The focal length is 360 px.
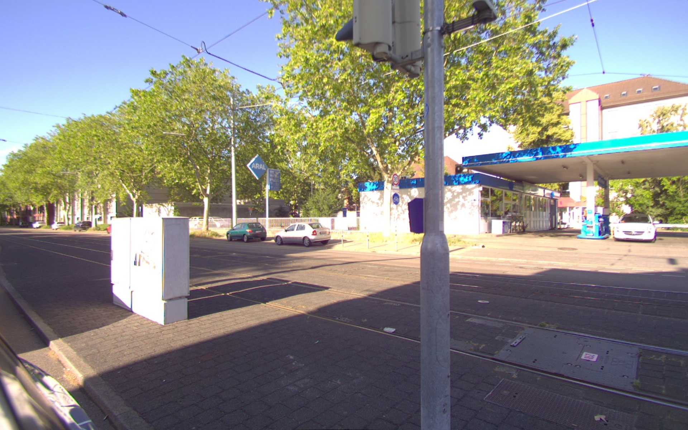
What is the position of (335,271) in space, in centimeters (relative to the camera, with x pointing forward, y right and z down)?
(938, -9, 148)

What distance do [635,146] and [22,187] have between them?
77753 mm

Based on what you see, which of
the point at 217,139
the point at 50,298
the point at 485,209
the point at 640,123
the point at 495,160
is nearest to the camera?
the point at 50,298

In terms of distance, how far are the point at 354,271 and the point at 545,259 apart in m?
8.37

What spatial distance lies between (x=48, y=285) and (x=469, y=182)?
845 inches

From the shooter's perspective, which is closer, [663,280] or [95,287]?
[95,287]

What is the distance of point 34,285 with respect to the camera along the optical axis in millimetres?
7890

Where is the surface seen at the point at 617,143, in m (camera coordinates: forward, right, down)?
(17.95, 14.01, -3.43)

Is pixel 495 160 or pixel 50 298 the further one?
pixel 495 160

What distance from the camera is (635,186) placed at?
37207mm

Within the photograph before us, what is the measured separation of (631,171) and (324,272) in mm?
27890

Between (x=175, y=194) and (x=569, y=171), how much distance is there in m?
65.6

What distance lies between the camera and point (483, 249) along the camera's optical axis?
1704cm

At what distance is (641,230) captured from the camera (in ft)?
59.9

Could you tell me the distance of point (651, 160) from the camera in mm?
21235

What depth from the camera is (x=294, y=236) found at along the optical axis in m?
22.0

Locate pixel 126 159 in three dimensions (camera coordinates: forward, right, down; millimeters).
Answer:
(37870, -22488, -5567)

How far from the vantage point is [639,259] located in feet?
40.4

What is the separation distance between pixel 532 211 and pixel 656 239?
47.7 feet

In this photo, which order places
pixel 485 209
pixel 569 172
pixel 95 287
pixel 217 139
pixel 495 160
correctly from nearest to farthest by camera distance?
pixel 95 287 → pixel 495 160 → pixel 485 209 → pixel 569 172 → pixel 217 139

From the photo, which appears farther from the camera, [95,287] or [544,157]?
[544,157]

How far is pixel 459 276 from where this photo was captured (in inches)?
338

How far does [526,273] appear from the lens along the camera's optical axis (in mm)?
9078
